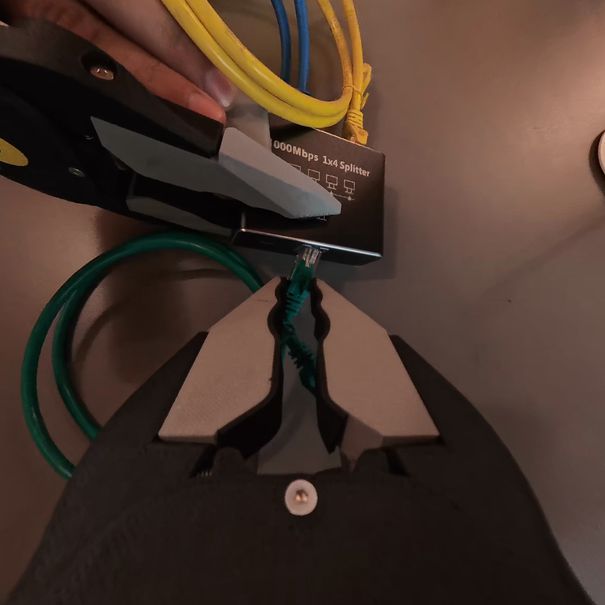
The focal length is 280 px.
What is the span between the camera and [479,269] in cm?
19.0

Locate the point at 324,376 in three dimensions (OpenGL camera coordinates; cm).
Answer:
(0.6, -2.1, -7.9)

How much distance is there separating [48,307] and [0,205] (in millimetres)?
81

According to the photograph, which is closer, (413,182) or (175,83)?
(175,83)

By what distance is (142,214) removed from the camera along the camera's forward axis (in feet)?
0.514

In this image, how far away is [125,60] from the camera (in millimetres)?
98

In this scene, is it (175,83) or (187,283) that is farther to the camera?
(187,283)

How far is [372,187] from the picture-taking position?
15.8 centimetres

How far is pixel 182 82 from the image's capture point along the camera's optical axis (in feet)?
0.342

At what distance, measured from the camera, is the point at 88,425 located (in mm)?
162

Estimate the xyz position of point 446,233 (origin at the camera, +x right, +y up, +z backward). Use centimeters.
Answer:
(9.9, 4.7, -19.2)

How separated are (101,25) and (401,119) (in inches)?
7.02

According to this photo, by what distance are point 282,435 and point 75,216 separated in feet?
0.638

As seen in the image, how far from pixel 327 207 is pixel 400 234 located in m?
0.078

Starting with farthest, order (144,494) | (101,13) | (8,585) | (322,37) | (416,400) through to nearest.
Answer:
(322,37) > (8,585) > (101,13) > (416,400) > (144,494)

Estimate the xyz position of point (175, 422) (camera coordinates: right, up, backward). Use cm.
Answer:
(-3.0, -2.9, -6.6)

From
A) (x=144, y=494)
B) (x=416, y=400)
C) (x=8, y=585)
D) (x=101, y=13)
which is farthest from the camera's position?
(x=8, y=585)

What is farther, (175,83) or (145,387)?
(175,83)

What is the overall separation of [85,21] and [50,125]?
1.40 inches

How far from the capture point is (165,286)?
7.03 inches

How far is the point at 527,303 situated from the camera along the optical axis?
0.188 m

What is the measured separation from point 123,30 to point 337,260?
128mm

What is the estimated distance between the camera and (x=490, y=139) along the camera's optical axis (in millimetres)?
203
